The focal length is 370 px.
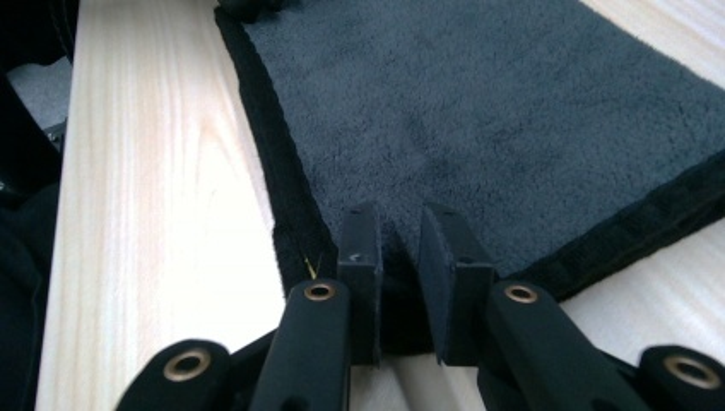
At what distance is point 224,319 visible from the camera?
0.125m

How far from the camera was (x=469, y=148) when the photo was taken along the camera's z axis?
12.6cm

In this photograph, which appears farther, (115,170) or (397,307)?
(115,170)

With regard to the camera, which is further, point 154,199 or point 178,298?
point 154,199

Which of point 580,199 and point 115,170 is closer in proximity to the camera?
point 580,199

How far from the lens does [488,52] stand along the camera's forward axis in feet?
0.541

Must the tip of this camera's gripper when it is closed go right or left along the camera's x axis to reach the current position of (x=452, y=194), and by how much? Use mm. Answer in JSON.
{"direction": "right", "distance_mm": 18}

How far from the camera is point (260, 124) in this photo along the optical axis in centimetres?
15.9

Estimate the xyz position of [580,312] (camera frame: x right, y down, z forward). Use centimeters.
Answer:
(5.9, 2.9, 10.0)

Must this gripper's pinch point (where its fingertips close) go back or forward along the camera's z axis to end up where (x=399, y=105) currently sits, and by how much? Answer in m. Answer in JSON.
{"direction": "forward", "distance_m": 0.038}

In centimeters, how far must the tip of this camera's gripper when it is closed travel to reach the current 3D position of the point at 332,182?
2.6

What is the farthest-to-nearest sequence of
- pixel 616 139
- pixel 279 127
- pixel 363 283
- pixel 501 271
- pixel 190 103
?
1. pixel 190 103
2. pixel 279 127
3. pixel 616 139
4. pixel 501 271
5. pixel 363 283

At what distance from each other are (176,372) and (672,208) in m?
0.115

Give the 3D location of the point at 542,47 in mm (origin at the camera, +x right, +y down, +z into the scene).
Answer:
(79, -69, 162)

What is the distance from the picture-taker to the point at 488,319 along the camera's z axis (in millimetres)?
65

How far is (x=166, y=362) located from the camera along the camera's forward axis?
5.6 cm

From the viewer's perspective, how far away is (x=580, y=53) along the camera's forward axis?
153mm

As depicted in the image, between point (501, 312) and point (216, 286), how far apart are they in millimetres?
103

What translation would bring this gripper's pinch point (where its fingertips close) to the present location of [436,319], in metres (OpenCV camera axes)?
(0.007, 0.017, -0.036)

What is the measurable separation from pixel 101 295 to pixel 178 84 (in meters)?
0.113

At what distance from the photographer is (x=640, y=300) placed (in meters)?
0.111

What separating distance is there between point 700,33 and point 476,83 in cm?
10.5

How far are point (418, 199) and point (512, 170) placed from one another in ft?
0.103

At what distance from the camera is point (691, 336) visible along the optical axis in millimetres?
104

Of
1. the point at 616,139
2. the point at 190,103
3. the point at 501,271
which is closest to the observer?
the point at 501,271

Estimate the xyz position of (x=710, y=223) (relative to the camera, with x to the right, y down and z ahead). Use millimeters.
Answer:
(95, 5, 100)

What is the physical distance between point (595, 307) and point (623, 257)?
0.020 m
